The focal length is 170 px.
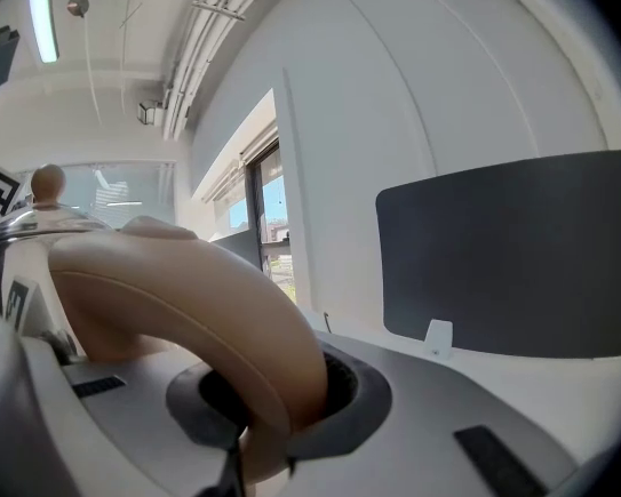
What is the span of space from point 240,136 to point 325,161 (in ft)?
2.940

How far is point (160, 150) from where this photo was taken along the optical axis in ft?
5.796

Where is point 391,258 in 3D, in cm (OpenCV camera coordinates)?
(12.5, 1.6, 25.8)

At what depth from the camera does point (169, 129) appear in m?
1.668

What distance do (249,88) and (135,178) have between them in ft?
6.952

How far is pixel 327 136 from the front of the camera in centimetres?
57.6

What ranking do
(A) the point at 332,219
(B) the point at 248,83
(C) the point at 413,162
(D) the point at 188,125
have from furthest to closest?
(D) the point at 188,125
(B) the point at 248,83
(A) the point at 332,219
(C) the point at 413,162

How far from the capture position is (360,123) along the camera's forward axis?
0.487 m

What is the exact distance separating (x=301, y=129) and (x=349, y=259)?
0.574 m

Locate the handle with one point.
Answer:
(192, 298)

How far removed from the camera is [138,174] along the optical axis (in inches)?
62.78

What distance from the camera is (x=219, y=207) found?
6.989ft

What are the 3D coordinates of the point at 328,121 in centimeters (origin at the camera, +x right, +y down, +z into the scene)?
(8.0, -47.1, 56.0)

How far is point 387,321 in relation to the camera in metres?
0.277

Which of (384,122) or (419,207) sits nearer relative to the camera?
(419,207)

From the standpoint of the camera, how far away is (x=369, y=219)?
0.526m

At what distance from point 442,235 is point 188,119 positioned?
352.7 cm

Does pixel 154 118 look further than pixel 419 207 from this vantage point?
Yes
